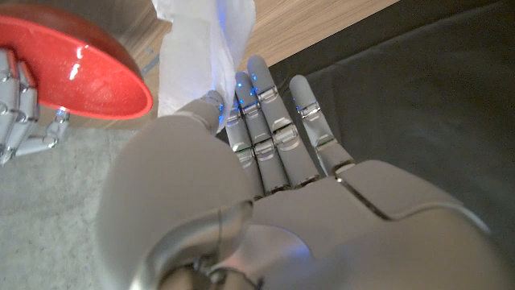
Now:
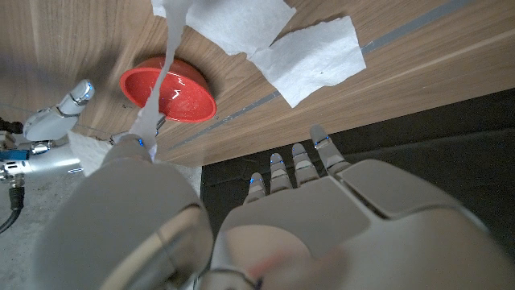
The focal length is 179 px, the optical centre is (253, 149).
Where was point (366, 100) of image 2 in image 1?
[323, 2]
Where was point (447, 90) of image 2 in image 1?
out of view
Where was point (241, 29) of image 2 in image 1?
out of view
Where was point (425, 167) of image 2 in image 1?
[375, 72]
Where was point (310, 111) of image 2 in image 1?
[264, 25]
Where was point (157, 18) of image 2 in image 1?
out of view
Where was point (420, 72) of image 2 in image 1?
out of view
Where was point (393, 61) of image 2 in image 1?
out of view
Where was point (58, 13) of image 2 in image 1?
out of view
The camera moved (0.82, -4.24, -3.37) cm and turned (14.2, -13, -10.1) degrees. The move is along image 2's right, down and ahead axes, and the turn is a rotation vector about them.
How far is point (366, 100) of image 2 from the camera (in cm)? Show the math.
Same point in image 1: (323, 2)
Lens distortion: small, but non-square pixels can throw off triangulation
Depth by eye ≈ 38.8 cm
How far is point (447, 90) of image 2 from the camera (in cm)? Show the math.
Same point in image 1: out of view, so can't triangulate
Depth by eye ≈ 34.4 cm
